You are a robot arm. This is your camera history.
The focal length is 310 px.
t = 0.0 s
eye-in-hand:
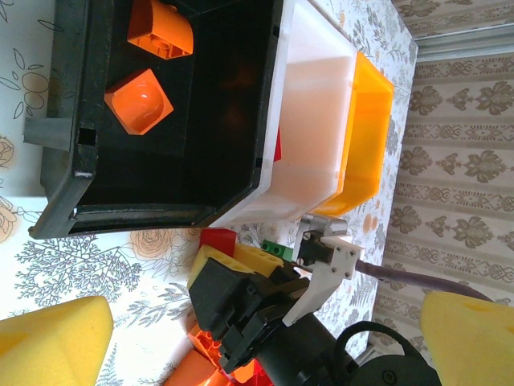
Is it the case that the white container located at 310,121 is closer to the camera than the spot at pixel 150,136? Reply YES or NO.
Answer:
NO
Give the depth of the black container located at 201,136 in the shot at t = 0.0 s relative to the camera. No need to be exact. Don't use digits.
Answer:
twenty-four centimetres
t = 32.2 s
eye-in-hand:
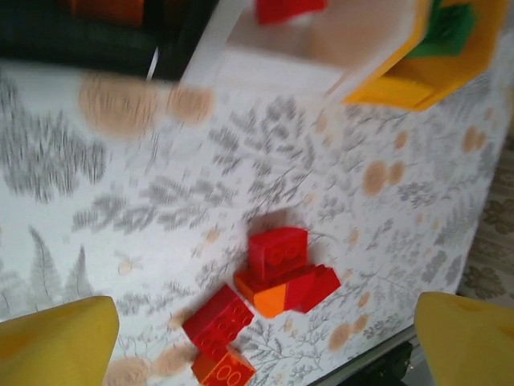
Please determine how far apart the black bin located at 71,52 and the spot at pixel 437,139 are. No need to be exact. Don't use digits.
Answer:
forty centimetres
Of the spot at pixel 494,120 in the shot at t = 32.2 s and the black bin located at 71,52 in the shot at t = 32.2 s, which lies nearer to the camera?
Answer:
the black bin located at 71,52 in the shot at t = 32.2 s
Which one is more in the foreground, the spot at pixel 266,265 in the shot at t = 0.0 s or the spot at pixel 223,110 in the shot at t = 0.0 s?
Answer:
the spot at pixel 223,110 in the shot at t = 0.0 s
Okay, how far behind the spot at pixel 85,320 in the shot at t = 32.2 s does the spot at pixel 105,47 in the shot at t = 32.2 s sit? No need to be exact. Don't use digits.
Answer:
five centimetres
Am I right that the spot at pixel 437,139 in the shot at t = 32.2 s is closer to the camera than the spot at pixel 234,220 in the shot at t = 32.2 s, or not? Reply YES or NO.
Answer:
NO
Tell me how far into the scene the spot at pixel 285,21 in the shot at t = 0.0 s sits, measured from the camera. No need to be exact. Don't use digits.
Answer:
twenty-one centimetres
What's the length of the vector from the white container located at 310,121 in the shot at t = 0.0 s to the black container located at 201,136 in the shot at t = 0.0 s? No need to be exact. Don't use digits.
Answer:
twelve centimetres
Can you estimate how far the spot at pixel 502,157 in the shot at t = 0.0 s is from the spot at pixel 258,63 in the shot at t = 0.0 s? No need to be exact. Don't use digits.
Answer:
sixty-five centimetres
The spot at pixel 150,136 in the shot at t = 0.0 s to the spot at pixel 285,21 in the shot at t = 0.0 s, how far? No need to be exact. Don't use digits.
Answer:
thirteen centimetres
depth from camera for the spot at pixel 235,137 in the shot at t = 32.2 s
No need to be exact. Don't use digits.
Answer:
twenty-two centimetres
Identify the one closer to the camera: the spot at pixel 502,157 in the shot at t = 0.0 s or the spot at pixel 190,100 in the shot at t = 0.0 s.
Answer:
the spot at pixel 190,100 in the shot at t = 0.0 s
